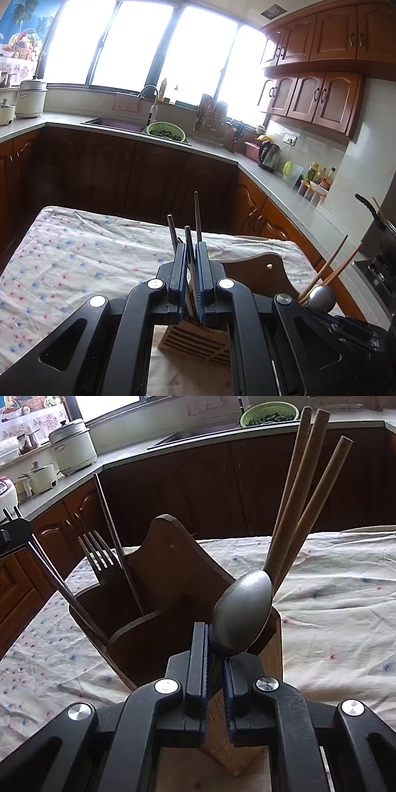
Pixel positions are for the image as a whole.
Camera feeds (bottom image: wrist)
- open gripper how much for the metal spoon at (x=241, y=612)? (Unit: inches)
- 0.8in.
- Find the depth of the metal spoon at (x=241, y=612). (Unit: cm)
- 9.8cm.
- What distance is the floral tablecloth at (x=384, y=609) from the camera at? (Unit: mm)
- 270mm.
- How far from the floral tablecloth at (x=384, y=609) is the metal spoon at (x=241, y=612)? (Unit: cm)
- 25.9cm.
